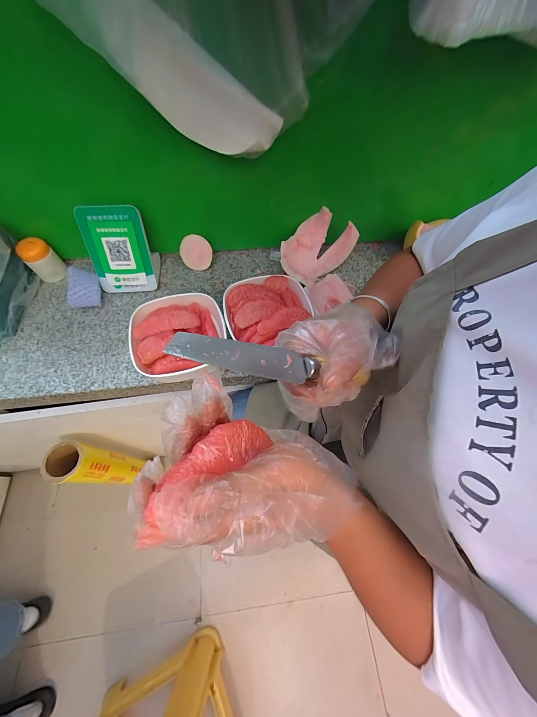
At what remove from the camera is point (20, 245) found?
1.633ft

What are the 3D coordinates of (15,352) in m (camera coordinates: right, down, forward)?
(-0.476, -0.012, 0.482)

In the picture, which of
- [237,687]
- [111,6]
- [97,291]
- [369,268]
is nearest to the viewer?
[111,6]

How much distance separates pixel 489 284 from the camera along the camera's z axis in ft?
0.600

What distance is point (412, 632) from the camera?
21.4cm

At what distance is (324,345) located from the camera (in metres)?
0.217

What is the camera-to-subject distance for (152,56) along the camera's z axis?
0.307m

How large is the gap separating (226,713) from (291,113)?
1.427 m

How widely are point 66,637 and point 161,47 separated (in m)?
1.503

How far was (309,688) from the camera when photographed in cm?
83.9

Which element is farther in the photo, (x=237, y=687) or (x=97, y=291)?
(x=237, y=687)

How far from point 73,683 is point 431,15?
164.3 cm

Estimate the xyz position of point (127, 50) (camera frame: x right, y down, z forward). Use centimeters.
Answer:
(-17.3, -37.6, 31.4)

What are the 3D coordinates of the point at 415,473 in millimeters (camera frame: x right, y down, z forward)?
(107, 84, 187)

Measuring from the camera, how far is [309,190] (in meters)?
0.538

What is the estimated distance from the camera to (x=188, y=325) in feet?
1.524

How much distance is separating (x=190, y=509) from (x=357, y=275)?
0.599 m

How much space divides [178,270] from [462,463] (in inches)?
23.88

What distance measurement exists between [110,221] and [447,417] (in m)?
0.595

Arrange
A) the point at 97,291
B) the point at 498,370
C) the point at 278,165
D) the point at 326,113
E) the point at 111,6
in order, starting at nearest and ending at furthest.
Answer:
1. the point at 498,370
2. the point at 111,6
3. the point at 326,113
4. the point at 278,165
5. the point at 97,291

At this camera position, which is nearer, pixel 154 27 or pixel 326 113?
pixel 154 27

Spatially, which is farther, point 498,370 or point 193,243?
point 193,243

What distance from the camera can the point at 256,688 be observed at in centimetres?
81.8
